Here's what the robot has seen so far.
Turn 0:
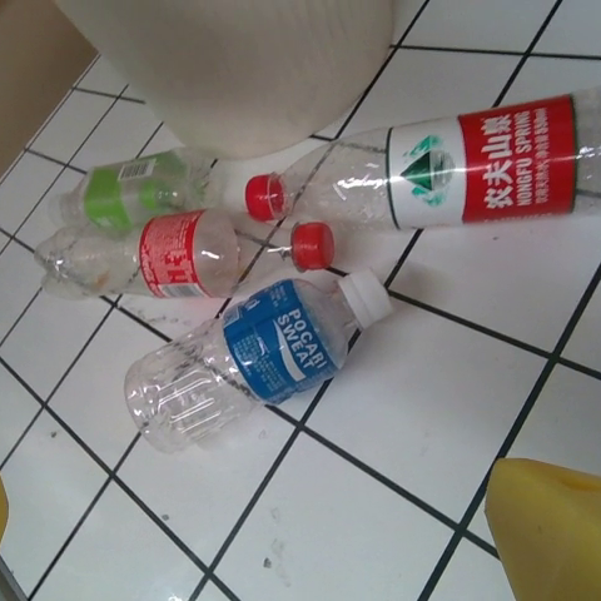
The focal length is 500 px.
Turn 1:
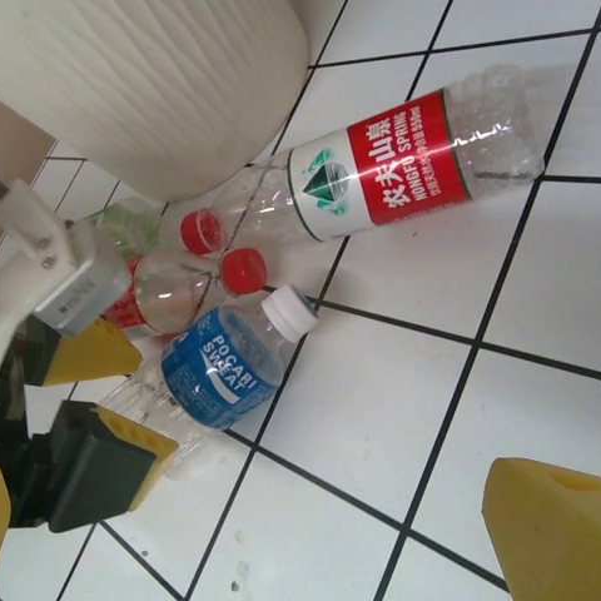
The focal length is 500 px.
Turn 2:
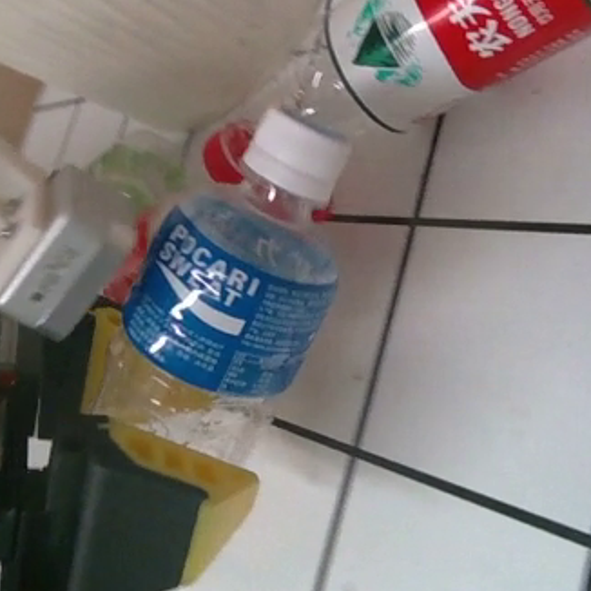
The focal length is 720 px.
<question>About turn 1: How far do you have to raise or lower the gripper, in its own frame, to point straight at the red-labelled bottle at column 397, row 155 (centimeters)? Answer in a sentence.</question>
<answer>Nudge it 2.8 cm up.</answer>
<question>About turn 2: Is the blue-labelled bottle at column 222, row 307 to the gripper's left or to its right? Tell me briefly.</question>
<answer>My answer: left.</answer>
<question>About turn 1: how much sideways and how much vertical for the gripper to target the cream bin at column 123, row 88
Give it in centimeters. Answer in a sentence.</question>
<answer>Move 7.8 cm to the left and 5.5 cm up.</answer>
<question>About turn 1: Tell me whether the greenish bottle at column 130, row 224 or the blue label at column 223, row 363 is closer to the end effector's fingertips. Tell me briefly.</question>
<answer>Should be the blue label.</answer>
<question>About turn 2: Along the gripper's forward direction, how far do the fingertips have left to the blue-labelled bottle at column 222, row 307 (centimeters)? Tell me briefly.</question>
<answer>Approx. 11.7 cm.</answer>
